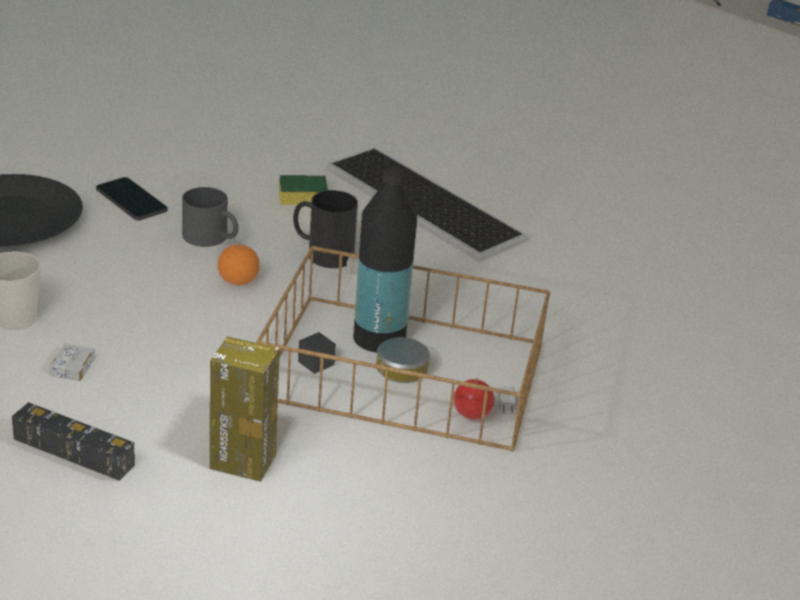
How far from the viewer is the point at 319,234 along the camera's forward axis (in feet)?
8.073

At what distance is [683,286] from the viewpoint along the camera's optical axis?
2.531 meters

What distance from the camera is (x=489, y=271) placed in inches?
99.34

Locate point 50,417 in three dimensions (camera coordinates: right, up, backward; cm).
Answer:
(-50.1, -16.8, -200.9)

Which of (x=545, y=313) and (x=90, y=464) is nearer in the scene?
(x=90, y=464)

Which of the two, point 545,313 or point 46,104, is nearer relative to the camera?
point 545,313

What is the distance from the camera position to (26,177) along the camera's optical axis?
2644mm

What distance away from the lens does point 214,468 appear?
6.579 ft

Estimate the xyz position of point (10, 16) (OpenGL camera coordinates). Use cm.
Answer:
(-92.4, 67.2, -332.7)

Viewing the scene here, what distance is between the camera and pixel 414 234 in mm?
2193

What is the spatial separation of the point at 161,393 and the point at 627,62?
1.692 meters

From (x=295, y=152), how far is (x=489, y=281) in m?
0.718

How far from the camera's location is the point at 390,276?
2204 millimetres

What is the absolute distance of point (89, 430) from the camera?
199.2 cm

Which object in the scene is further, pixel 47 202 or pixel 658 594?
pixel 47 202

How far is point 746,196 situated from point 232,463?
1344 millimetres

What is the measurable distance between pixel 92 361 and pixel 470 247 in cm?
73.6

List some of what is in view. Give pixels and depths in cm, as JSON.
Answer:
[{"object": "plug", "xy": [507, 400], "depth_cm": 217.3}, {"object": "box", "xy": [72, 362], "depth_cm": 216.5}]
